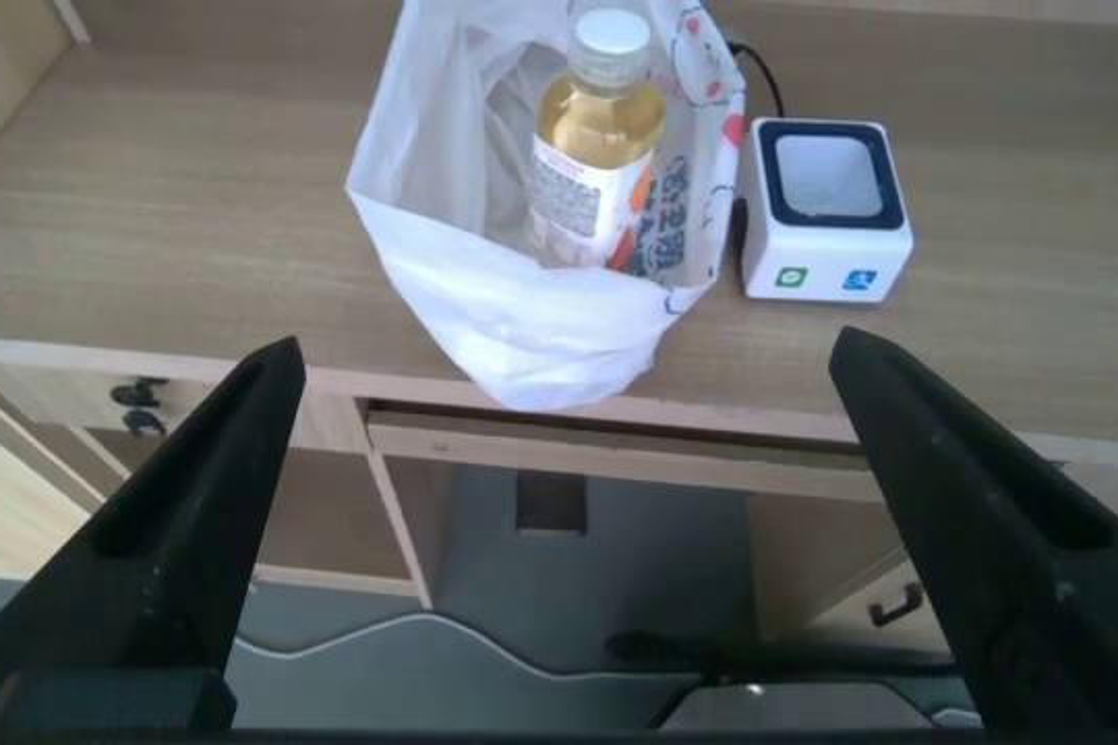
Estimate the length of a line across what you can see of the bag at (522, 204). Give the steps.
True size ≈ 21.1 cm
Edges: (355, 204), (729, 204)
Size in pixels = 729 − 355 = 374 px
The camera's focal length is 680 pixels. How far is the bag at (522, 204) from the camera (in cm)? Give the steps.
Distance = focal length × true size / size in pixels = 680 × 21.1 / 374 = 38.4 cm
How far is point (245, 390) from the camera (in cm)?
11.1
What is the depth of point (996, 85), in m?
0.602
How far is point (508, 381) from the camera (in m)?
0.377
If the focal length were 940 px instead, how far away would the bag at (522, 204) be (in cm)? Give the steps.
Distance = focal length × true size / size in pixels = 940 × 21.1 / 374 = 53.0 cm
